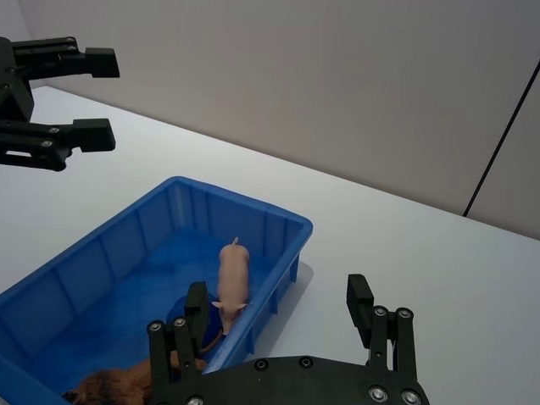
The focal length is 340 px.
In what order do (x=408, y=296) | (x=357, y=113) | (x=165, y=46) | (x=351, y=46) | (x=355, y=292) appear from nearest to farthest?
(x=355, y=292) → (x=408, y=296) → (x=351, y=46) → (x=357, y=113) → (x=165, y=46)

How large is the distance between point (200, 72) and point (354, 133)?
11.34 inches

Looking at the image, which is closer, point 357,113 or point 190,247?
point 190,247

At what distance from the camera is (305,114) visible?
0.52 m

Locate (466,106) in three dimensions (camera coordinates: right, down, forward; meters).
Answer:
(0.238, -0.117, 0.403)

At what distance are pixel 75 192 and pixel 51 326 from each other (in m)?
0.24

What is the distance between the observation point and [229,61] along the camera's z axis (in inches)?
21.23

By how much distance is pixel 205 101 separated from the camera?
23.79 inches

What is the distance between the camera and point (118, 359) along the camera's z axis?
278 millimetres

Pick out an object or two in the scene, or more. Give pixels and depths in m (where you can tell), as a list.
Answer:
- pig (231, 274): 0.294 m
- dark-blue doll (214, 324)

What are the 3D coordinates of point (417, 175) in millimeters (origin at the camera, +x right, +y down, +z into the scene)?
(211, -38, 477)

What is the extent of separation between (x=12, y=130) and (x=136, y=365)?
18.7 cm

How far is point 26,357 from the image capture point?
0.876 ft

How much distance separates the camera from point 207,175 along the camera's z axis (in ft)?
1.71

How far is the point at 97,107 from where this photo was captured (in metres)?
0.72

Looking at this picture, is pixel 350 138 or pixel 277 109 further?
pixel 277 109

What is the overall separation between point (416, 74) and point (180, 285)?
0.38 meters

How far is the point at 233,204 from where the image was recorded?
0.36 metres
